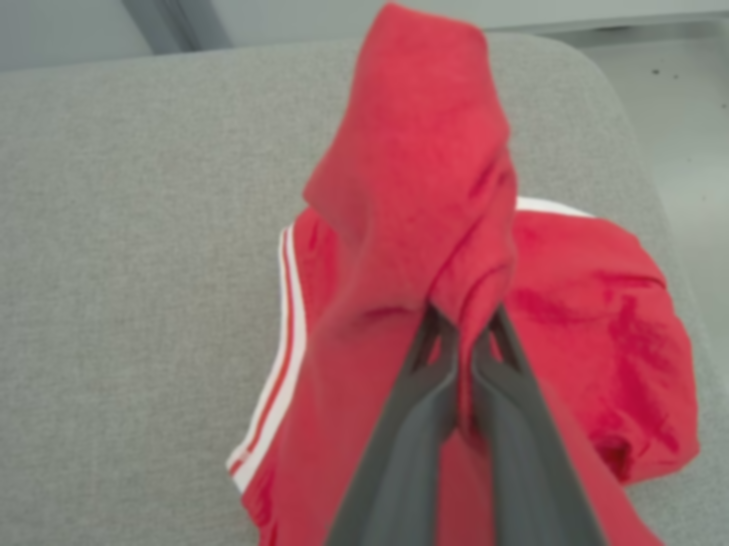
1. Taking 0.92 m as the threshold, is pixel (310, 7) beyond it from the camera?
no
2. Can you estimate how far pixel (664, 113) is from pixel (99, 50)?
0.978 m
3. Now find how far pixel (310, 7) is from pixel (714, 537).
0.701 m
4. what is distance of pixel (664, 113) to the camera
0.844 m
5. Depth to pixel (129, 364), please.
0.287 m
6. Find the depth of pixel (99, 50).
0.654 m
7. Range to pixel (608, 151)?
0.331 m
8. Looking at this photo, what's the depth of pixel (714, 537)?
0.243 m
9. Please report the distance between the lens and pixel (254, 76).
0.360 m
